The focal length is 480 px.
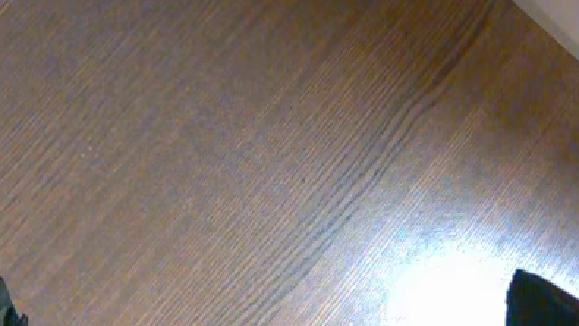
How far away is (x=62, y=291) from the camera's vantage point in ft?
0.991

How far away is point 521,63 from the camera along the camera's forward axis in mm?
387

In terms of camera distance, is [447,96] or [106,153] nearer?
[106,153]

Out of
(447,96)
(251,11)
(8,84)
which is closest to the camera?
(8,84)

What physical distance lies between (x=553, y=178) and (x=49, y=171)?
0.371m

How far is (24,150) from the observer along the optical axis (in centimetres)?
29.9

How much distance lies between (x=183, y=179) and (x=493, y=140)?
235 mm

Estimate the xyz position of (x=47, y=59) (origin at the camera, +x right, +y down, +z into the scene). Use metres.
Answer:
(-0.165, -0.070, 0.305)

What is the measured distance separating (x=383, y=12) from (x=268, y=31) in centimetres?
9.0

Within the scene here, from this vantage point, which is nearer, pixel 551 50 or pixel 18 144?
pixel 18 144

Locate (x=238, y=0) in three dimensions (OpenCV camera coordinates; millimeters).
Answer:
(-38, -118, 337)

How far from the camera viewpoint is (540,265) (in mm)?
382

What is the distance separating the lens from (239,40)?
33.6cm

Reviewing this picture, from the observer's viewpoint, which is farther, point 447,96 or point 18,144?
point 447,96

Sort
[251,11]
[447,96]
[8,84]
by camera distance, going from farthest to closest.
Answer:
[447,96] → [251,11] → [8,84]

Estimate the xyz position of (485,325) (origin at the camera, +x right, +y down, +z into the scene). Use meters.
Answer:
(0.141, 0.117, 0.370)

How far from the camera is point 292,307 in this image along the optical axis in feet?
1.106

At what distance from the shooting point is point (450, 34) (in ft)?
1.228

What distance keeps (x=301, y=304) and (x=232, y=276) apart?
0.170ft

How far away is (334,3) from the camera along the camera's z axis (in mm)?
354

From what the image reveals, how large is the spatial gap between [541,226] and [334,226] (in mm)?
162

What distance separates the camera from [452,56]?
1.225ft

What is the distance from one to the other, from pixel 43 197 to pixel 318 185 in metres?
0.188
